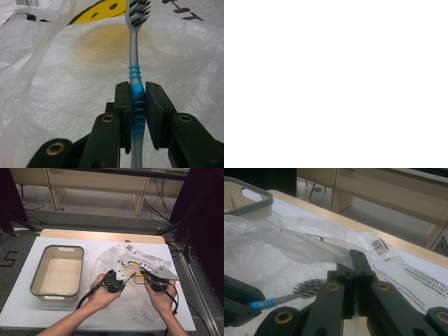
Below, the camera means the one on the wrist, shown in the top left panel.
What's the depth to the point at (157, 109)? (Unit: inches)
2.9 in
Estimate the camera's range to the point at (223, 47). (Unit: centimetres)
21.4 cm
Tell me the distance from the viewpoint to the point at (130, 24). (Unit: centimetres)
11.0 cm
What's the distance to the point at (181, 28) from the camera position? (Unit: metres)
0.242 m
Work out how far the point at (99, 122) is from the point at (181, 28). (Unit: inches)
9.4 in
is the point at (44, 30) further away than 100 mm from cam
yes
